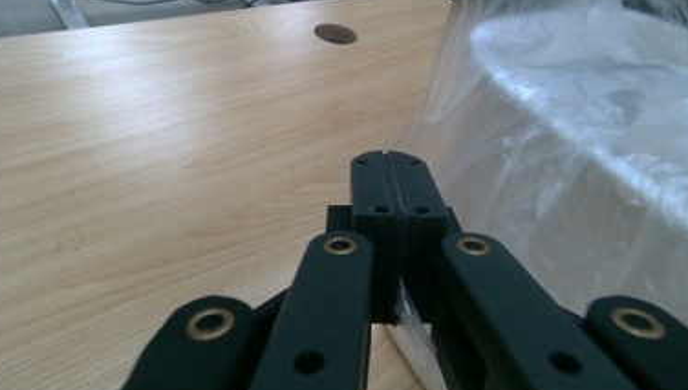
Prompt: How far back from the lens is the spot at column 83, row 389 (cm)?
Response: I'd estimate 17.3 centimeters.

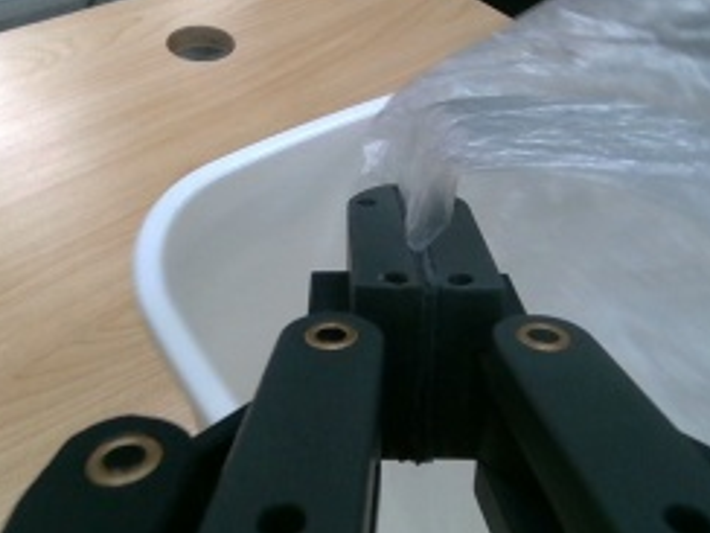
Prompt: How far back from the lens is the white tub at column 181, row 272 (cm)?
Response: I'd estimate 13.6 centimeters.

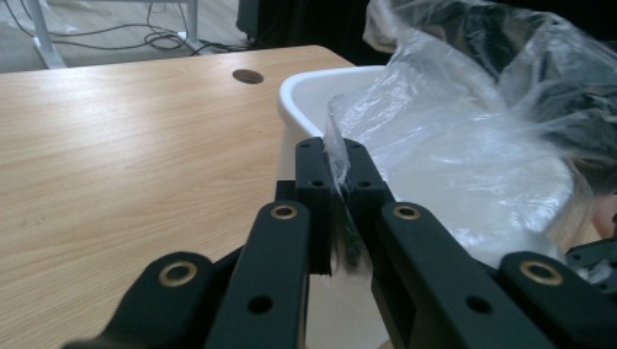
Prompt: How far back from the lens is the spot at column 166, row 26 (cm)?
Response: I'd estimate 201.9 centimeters.

